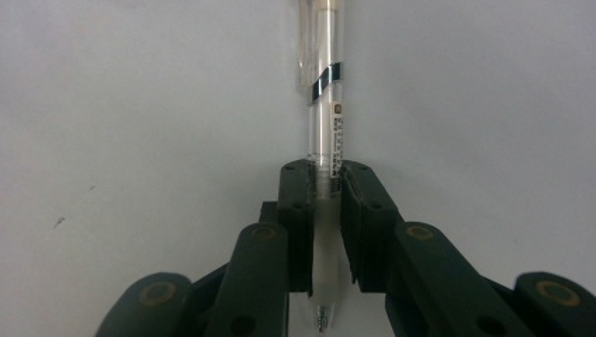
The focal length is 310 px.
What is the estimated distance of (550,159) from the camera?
11.4cm

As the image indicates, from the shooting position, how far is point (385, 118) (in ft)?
0.366

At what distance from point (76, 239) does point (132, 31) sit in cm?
8.6

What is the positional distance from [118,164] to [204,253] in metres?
0.048

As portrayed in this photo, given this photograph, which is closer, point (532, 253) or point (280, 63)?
point (280, 63)

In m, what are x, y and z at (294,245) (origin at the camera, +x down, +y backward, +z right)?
(0.020, -0.078, -0.001)

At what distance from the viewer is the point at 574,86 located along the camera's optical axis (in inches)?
4.28

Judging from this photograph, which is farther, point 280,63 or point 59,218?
point 59,218

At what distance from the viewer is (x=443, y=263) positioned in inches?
2.38

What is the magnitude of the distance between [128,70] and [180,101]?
22mm

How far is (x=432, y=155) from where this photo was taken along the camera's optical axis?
114mm

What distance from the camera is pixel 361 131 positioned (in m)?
0.112

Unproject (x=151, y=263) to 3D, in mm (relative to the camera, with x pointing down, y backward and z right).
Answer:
(39, -124, -60)

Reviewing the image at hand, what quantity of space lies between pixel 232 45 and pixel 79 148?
7.1 cm

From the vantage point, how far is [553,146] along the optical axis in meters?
0.113

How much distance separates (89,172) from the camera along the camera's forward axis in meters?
0.119
